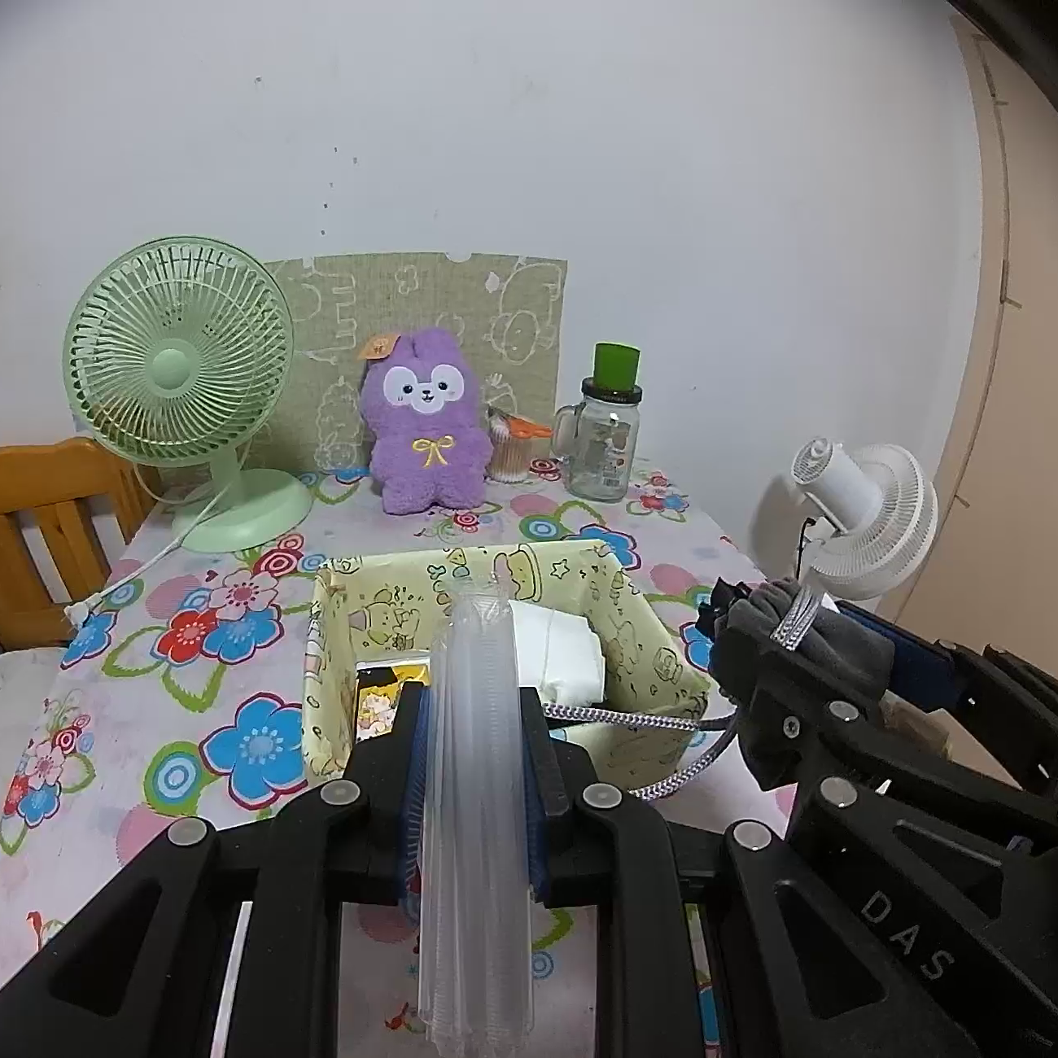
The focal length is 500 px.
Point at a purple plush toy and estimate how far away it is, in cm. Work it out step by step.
Position in the image: (428, 420)
Edge pixels: (368, 429), (481, 413)
Apparent size = sqrt((481 - 368)^2 + (429 - 413)^2) = 114 px
Physical size ≈ 12.8 cm
Distance from the camera = focal length * physical size / apparent size = 500 * 12.8 / 114 = 56.1 cm
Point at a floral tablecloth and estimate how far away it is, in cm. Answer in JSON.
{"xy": [198, 717], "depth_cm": 31.5}
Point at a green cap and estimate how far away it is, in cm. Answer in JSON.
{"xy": [617, 366], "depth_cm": 50.3}
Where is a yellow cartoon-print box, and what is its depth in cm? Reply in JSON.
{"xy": [654, 644], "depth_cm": 26.5}
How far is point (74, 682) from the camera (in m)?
0.325
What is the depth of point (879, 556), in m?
0.575
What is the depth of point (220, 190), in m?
0.408
